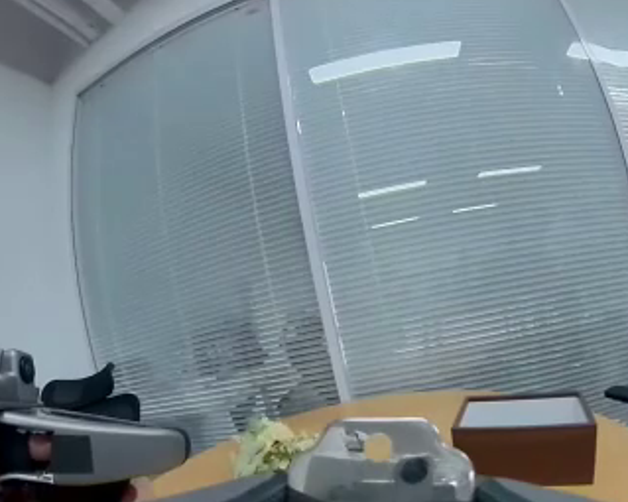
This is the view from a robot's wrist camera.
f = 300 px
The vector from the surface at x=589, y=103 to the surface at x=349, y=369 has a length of 123 cm.
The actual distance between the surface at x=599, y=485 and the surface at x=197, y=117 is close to 148 cm.
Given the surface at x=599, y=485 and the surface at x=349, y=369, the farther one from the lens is the surface at x=349, y=369.
